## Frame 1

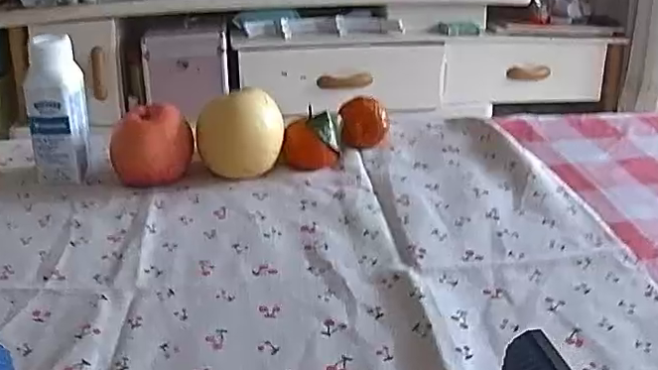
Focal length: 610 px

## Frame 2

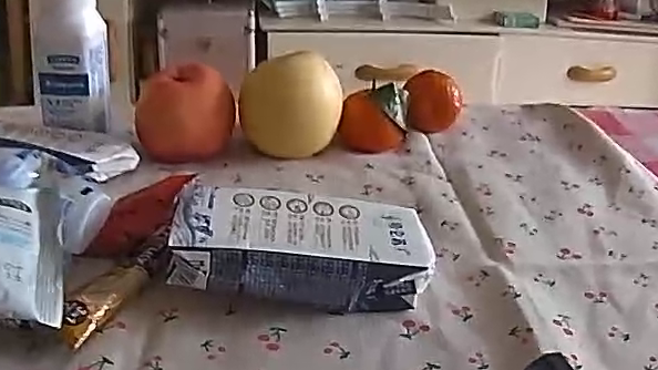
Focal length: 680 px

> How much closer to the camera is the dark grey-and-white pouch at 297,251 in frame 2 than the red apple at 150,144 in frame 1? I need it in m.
0.197 m
